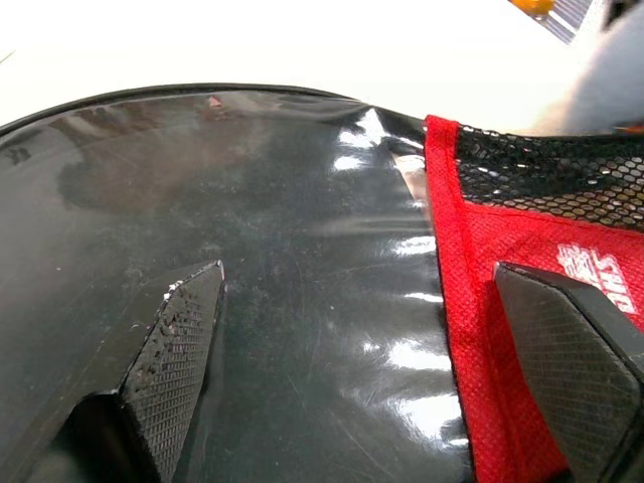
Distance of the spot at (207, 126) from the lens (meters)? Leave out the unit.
0.152

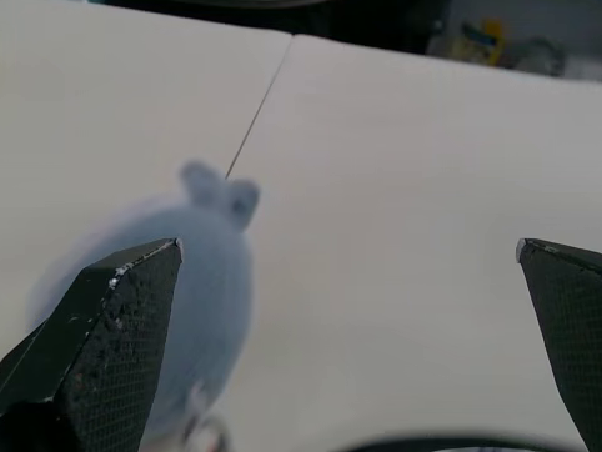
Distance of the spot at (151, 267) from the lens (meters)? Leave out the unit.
0.087

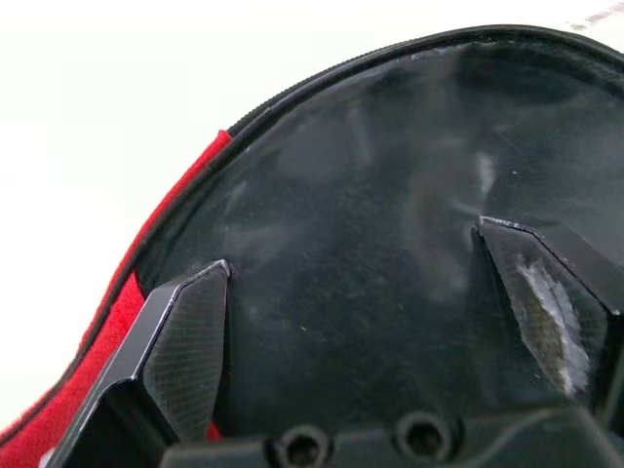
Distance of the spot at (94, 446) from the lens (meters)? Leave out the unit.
0.054

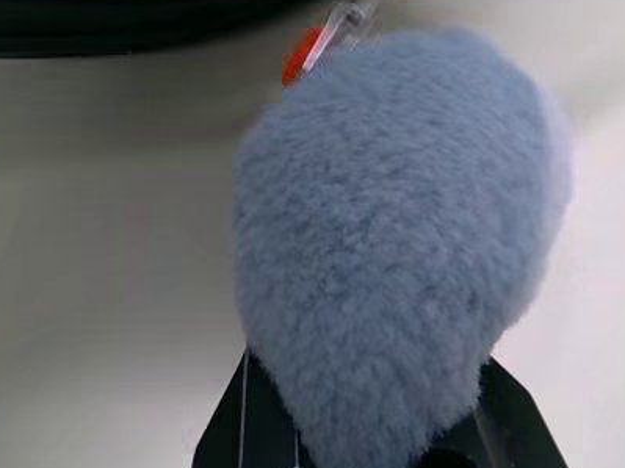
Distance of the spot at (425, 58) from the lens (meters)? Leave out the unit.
0.076

